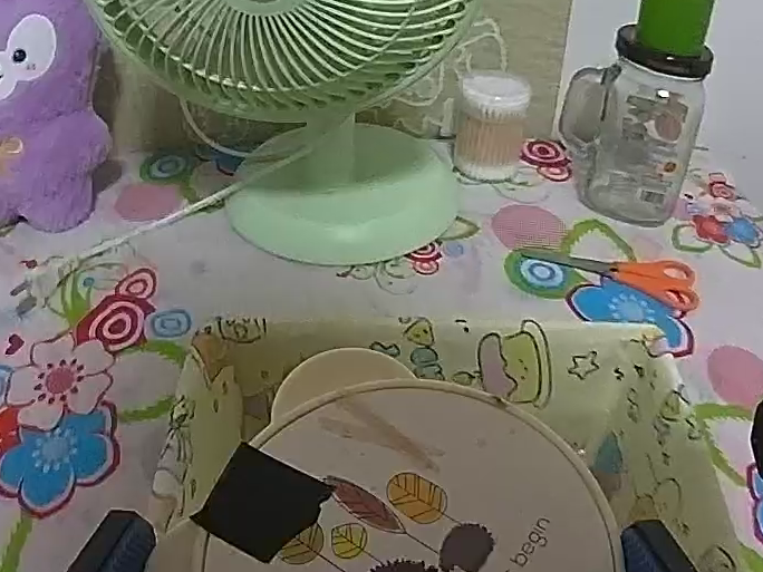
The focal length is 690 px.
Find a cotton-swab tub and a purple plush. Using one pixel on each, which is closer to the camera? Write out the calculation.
Cotton-swab tub: pixel (491, 125), depth ≈ 50.0 cm
Purple plush: pixel (25, 91), depth ≈ 41.7 cm
Compare the depths: 41.7 < 50.0
Answer: purple plush
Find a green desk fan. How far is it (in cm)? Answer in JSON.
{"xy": [287, 2], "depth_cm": 29.2}
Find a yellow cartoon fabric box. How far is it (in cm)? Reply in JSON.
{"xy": [645, 404], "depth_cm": 27.1}
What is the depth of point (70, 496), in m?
0.320
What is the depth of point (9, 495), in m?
0.317
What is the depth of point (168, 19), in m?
0.307
